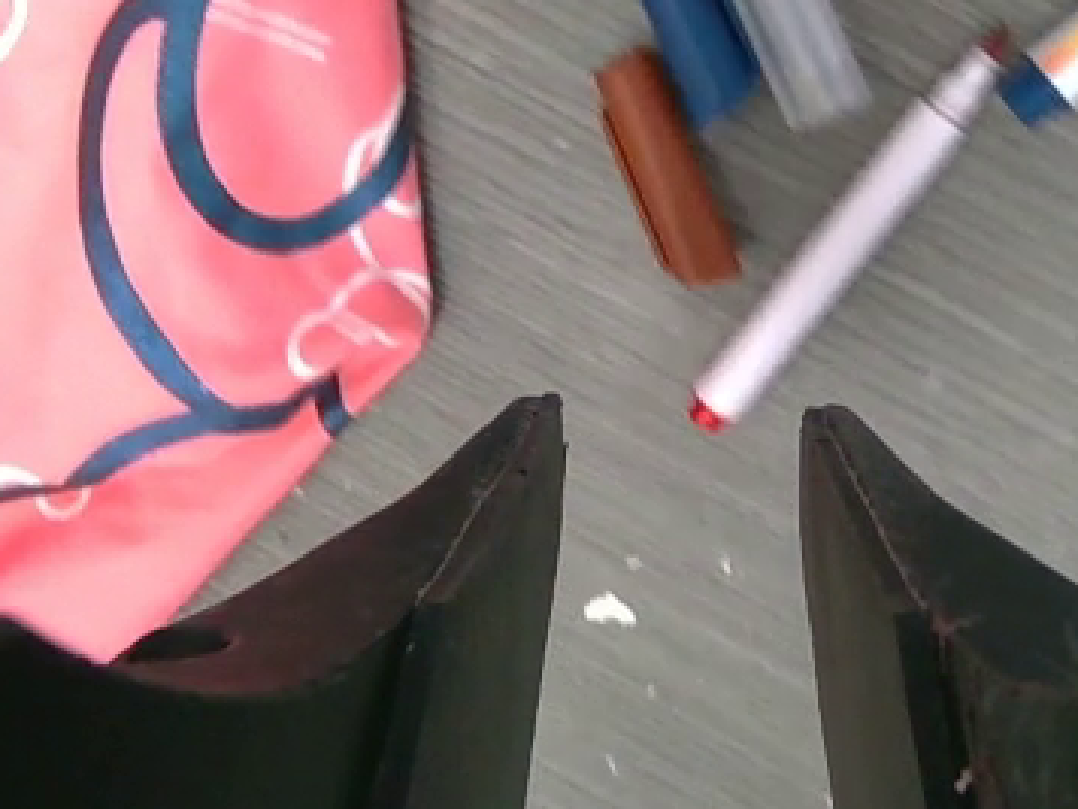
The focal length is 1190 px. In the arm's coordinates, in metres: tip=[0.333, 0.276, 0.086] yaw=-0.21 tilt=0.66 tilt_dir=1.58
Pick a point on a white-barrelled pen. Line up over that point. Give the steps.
White-barrelled pen: pixel (937, 122)
Where the gripper would land: (750, 290)
Offset right in the picture ~ 0.032 m
Offset up in the picture ~ 0.032 m
Picture right, in the arm's axes = (cos(yaw), sin(yaw)) = (cos(-0.21), sin(-0.21)) = (0.978, -0.208)
Picture up, in the arm's axes = (-sin(yaw), cos(yaw)) = (0.208, 0.978)
Move = offset right * picture right + offset up * picture up = 0.032 * (0.978, -0.208) + 0.032 * (0.208, 0.978) = (0.038, 0.025) m
New position = tip + move = (0.333, 0.276) + (0.038, 0.025) = (0.371, 0.301) m
Length of the move = sqrt(0.038**2 + 0.025**2) = 0.045 m
Lined up before the move (within 0.02 m)? 0.045 >= 0.02, so no
